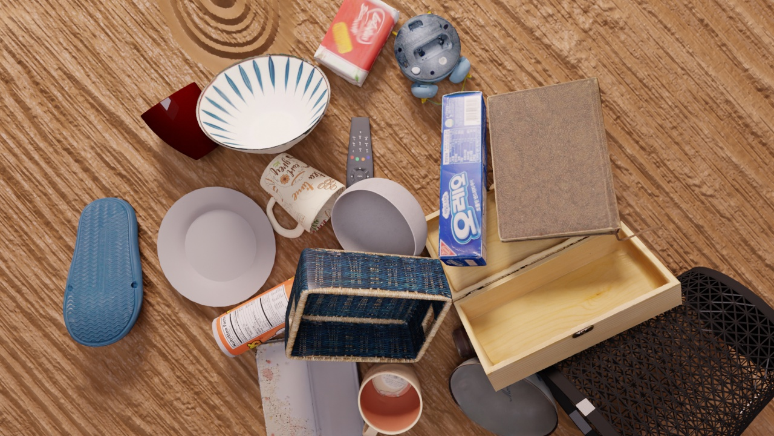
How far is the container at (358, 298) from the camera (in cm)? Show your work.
Edge pixels: (287, 305), (451, 305)
Actual size ≈ 21.0 cm
Apparent size = 451 - 287 = 164 px
Focal length ≈ 550 px
Distance = focal length × actual size / apparent size = 550 × 21.0 / 164 = 70.4 cm
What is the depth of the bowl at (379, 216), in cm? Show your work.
Edge pixels: (331, 218), (425, 218)
Actual size ≈ 12.8 cm
Apparent size = 425 - 331 = 94 px
Distance = focal length × actual size / apparent size = 550 × 12.8 / 94 = 74.9 cm
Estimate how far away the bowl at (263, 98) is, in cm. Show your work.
Edge pixels: (197, 104), (329, 104)
Actual size ≈ 17.8 cm
Apparent size = 329 - 197 = 132 px
Distance = focal length × actual size / apparent size = 550 × 17.8 / 132 = 74.2 cm
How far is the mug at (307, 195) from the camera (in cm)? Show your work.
Edge pixels: (260, 179), (330, 217)
Actual size ≈ 11.2 cm
Apparent size = √((330 - 260)² + (217 - 179)²) = 80 px
Distance = focal length × actual size / apparent size = 550 × 11.2 / 80 = 77.0 cm
